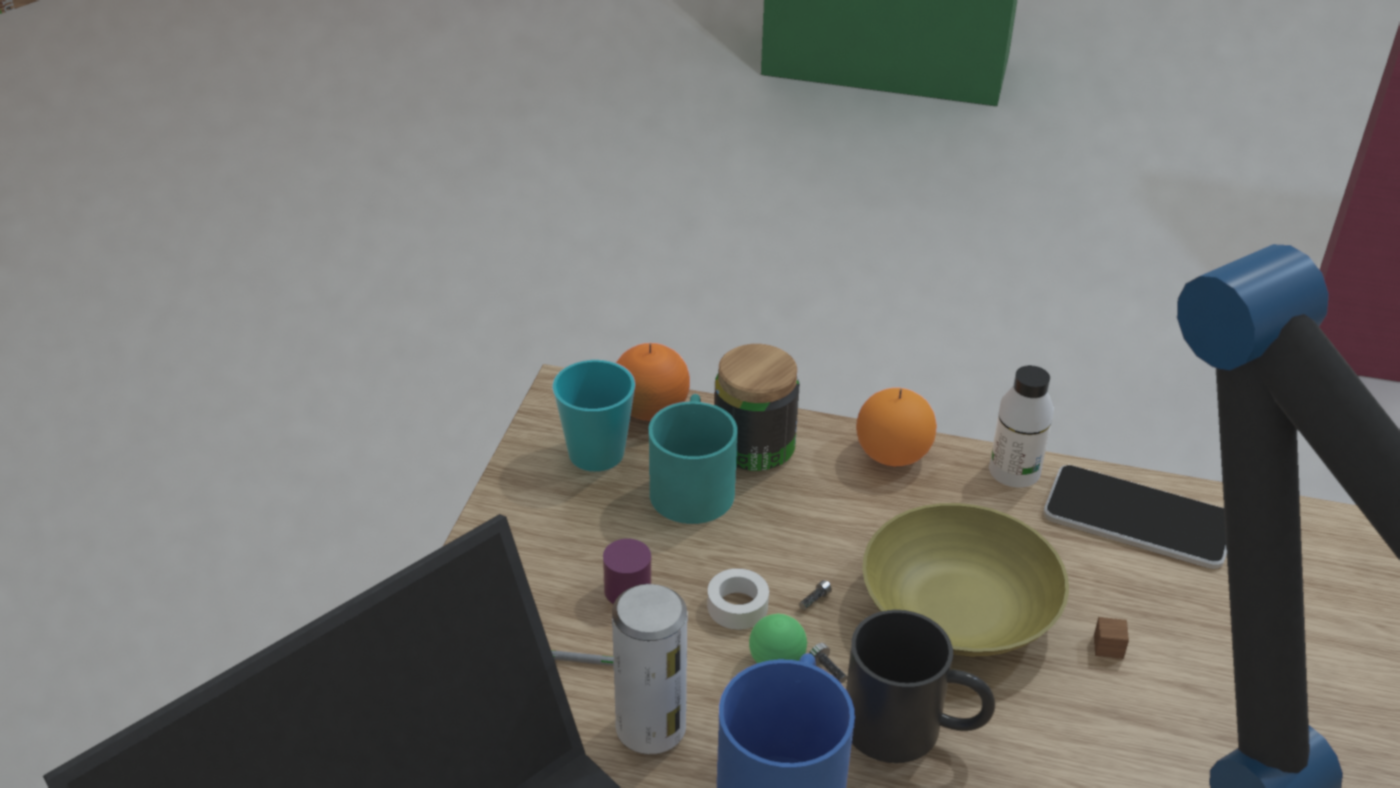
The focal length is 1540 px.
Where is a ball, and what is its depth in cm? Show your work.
Location: (777, 639)
Edges: (749, 640), (805, 636)
Apparent size = sqrt((805 - 749)**2 + (640 - 636)**2) = 56 px
Physical size ~ 4.3 cm
Distance from the camera = focal length * physical size / apparent size = 1540 * 4.3 / 56 = 118.2 cm
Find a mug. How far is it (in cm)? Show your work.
Location: (905, 708)
Edges: (872, 615), (934, 743)
Apparent size = sqrt((934 - 872)**2 + (743 - 615)**2) = 142 px
Physical size ~ 10.4 cm
Distance from the camera = focal length * physical size / apparent size = 1540 * 10.4 / 142 = 112.8 cm
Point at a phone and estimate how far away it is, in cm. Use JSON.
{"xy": [1138, 516], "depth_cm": 133.8}
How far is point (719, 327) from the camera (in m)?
2.93
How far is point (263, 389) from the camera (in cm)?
276.8
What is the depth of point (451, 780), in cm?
106.0
